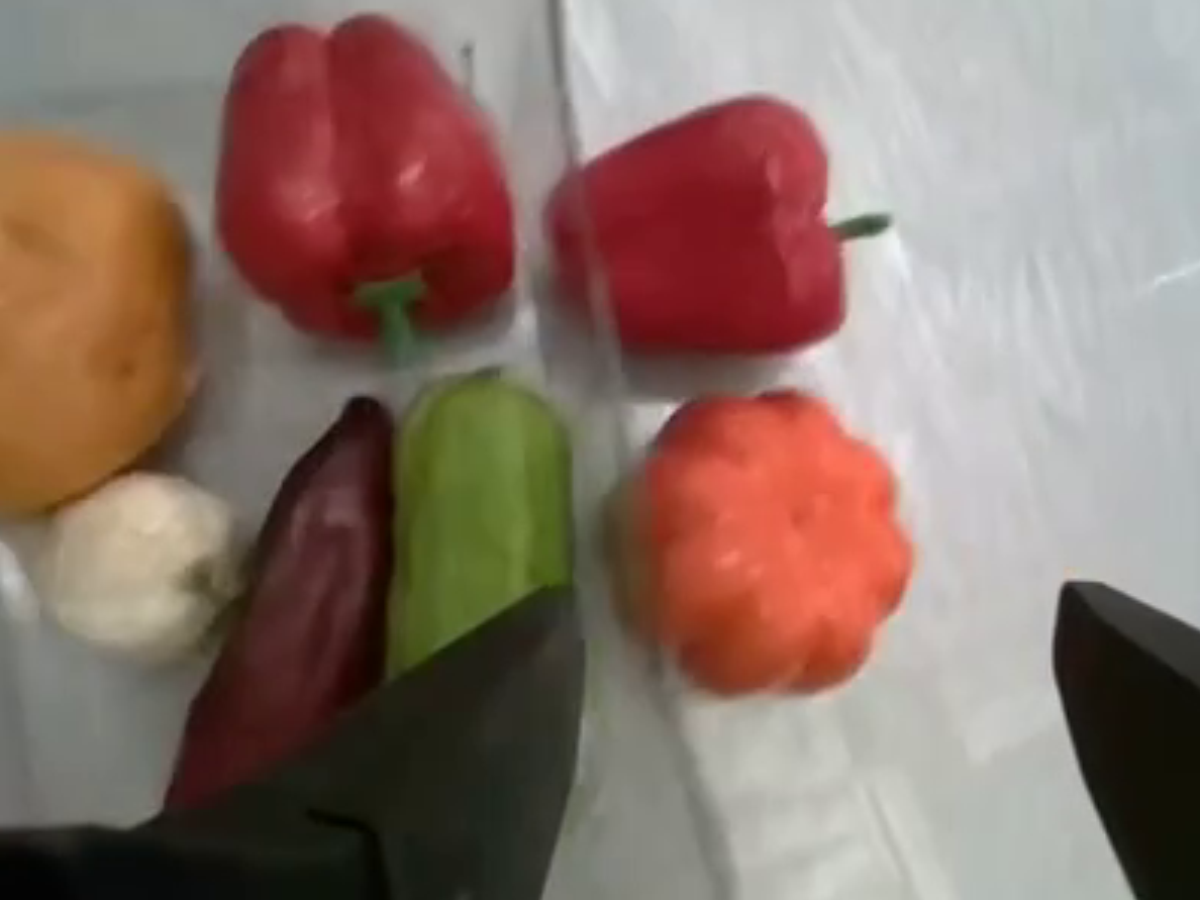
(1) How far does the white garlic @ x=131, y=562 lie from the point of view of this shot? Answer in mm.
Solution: 225
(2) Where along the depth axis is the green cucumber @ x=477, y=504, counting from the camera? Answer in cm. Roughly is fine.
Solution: 24
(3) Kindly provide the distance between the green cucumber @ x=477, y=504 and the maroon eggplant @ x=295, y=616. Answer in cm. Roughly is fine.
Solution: 5
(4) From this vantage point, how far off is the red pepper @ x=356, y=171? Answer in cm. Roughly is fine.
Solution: 22
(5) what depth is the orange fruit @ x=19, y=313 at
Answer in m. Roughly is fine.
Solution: 0.21
